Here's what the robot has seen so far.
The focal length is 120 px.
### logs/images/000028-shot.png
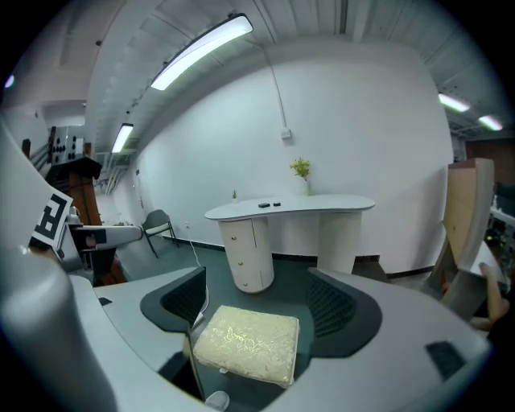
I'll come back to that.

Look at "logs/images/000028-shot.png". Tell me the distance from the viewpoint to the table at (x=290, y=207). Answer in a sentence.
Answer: The depth is 0.699 m.
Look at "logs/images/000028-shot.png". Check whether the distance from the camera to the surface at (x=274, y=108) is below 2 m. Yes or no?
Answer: yes
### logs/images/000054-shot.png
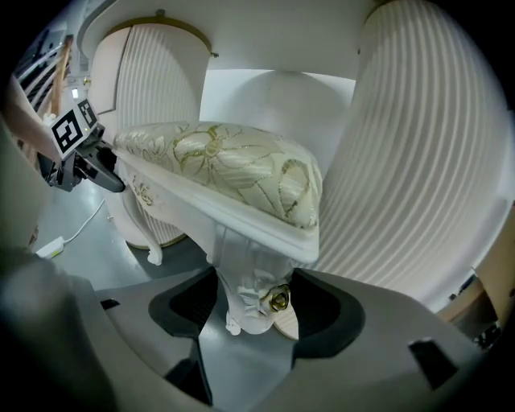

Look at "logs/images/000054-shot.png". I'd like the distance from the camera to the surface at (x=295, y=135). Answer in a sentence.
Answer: I'd say 0.449 m.
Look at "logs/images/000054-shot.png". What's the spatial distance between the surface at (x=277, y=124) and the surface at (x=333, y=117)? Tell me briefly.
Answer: About 0.231 m apart.
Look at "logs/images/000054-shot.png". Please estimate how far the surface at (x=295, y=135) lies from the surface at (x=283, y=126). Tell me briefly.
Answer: 0.064 m
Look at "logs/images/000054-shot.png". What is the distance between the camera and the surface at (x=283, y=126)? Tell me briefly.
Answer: Close to 0.449 m.
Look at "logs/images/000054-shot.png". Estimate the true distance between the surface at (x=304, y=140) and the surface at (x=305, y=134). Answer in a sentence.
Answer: It's about 0.027 m.
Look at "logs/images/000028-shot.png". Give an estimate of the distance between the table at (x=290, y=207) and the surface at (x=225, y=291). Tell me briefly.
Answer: About 0.978 m.
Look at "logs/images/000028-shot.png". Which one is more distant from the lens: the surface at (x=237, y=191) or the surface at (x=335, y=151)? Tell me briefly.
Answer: Farther: the surface at (x=237, y=191)
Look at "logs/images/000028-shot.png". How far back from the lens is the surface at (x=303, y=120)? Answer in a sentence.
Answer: The camera is 0.864 m from the surface at (x=303, y=120).
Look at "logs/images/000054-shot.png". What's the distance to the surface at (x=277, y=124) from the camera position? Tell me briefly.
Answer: About 0.453 m from the camera.
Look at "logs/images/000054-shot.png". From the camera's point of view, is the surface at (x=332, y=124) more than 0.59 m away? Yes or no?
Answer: no
